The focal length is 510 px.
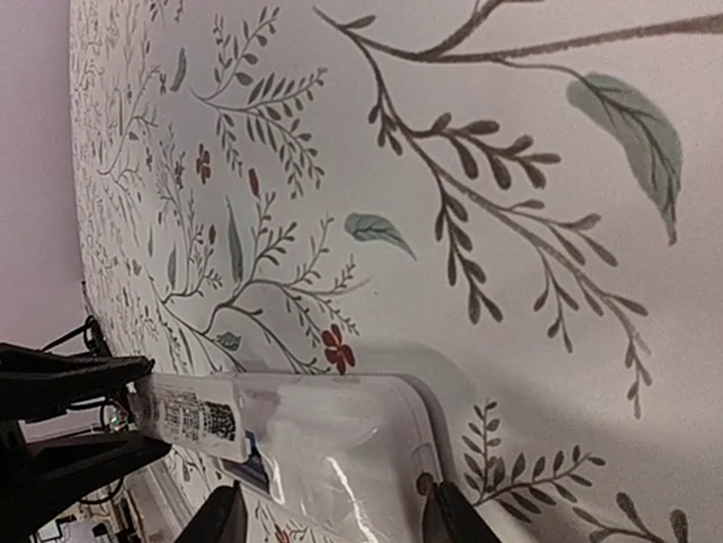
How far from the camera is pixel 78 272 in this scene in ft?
2.407

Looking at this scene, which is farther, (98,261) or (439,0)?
(98,261)

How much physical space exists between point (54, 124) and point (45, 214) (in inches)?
5.56

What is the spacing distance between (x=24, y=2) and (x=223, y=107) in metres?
0.652

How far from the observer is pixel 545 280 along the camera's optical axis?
8.2 centimetres

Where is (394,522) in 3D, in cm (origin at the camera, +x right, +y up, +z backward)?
(0.8, -5.5, -10.3)

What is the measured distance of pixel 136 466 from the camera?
151 mm

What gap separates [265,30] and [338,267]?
7.6 cm

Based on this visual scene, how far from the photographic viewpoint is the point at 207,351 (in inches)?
9.31

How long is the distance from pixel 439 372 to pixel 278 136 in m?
0.082

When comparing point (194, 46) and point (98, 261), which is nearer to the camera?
point (194, 46)

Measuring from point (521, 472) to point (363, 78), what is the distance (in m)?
0.090

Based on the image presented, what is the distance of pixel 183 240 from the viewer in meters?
0.234

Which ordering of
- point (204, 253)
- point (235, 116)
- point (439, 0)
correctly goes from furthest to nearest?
point (204, 253)
point (235, 116)
point (439, 0)

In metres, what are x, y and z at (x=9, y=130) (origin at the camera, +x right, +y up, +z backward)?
(-0.512, 0.202, -0.596)

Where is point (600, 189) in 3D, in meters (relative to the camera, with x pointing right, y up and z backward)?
(0.036, 0.012, -0.071)

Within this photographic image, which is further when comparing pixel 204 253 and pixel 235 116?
pixel 204 253

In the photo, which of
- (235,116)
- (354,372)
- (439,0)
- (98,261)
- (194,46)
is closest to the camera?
(439,0)

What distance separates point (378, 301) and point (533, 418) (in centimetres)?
4.7

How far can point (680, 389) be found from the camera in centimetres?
6.4

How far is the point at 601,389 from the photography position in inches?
2.98

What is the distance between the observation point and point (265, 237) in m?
0.162

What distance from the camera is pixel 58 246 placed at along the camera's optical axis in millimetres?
700
